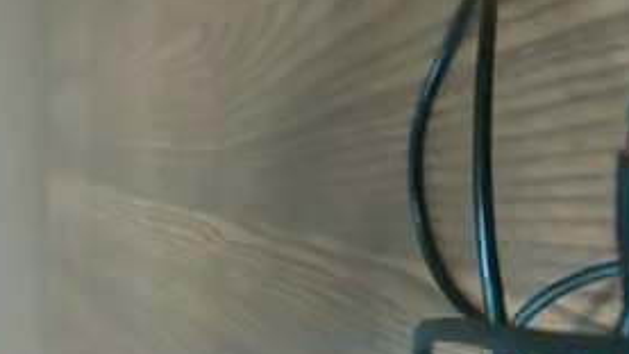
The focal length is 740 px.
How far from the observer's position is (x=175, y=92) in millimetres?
524

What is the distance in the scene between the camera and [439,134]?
0.924ft

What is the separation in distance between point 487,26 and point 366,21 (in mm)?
77

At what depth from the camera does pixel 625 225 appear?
19.8 centimetres

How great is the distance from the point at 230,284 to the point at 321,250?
10.9 centimetres

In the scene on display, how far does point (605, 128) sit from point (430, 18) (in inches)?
3.63

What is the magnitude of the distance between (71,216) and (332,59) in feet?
1.738

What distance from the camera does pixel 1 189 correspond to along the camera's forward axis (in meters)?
0.884

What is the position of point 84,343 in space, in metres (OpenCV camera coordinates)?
(-0.225, 0.164, 0.754)

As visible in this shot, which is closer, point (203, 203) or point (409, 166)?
point (409, 166)

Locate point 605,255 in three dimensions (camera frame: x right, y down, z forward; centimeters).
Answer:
(8.8, 2.4, 21.8)

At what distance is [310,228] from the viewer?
36.8 cm

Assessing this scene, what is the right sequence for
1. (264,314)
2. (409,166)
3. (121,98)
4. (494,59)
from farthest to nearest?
(121,98) > (264,314) > (409,166) > (494,59)

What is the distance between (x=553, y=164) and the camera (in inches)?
9.21

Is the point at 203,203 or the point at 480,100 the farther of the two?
the point at 203,203

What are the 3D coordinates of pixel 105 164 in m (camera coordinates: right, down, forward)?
(-0.185, -0.012, 0.674)

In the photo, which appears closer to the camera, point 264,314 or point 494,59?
point 494,59

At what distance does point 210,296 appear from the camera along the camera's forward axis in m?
0.479

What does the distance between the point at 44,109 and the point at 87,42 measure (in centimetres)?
20.8

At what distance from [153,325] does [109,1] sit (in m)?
0.289

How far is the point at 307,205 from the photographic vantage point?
14.56 inches

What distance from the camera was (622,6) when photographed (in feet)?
0.683

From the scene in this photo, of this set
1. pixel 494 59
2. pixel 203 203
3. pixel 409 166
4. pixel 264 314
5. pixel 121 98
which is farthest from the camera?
pixel 121 98
